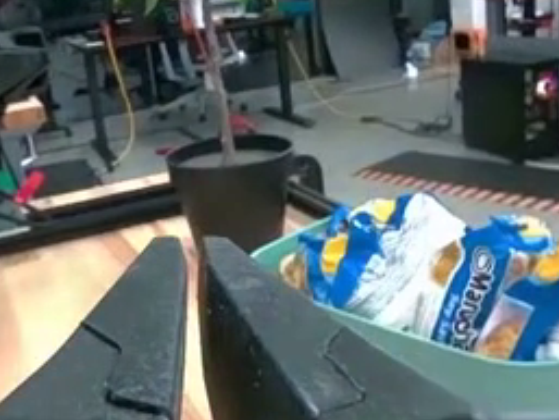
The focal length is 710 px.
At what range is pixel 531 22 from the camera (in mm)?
3638

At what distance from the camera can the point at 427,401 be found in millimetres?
66

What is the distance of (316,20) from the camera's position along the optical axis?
5.191 metres

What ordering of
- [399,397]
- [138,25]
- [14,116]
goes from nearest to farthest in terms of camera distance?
[399,397]
[14,116]
[138,25]

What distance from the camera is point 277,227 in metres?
0.649

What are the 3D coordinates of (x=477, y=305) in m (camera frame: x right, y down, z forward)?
(0.090, 0.044, 0.365)

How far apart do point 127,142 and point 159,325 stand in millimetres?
4073

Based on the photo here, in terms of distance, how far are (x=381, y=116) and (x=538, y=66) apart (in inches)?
48.76

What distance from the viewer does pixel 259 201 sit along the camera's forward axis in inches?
24.37

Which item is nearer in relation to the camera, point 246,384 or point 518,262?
point 246,384

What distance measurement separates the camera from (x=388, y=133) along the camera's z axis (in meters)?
4.024

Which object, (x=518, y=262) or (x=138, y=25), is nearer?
(x=518, y=262)

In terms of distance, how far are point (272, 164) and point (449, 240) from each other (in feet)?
0.784

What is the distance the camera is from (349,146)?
382.1 centimetres

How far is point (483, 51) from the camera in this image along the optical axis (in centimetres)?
358.7

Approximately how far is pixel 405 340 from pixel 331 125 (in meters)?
3.975

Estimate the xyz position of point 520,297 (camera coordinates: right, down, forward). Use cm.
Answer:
(10.6, 3.8, 35.4)

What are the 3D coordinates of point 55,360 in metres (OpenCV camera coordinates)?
(-0.022, 0.015, 0.068)

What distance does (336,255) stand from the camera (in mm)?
419

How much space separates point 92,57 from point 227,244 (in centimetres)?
422.4

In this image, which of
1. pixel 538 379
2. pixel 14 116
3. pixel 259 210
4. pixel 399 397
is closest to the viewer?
pixel 399 397

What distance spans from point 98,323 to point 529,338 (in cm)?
31.0
